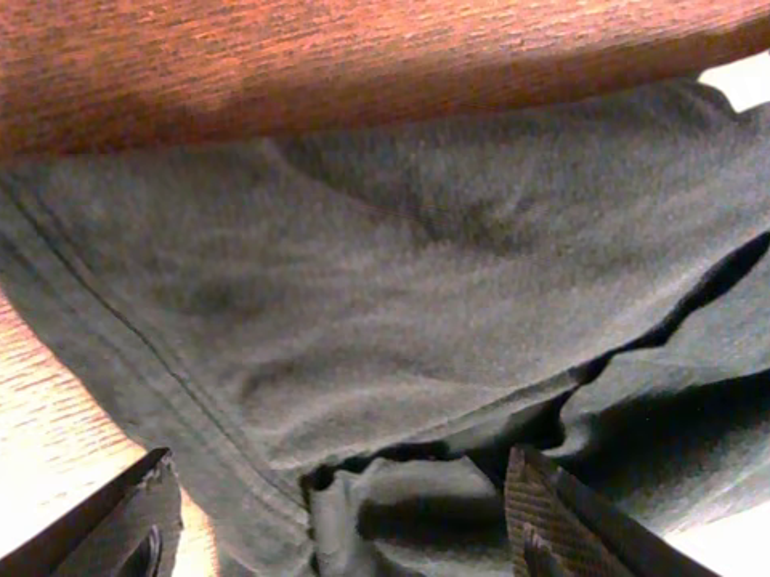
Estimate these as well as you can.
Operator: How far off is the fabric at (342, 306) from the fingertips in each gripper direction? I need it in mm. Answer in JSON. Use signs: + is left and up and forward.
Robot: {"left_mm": 1, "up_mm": 8, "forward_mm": 50}
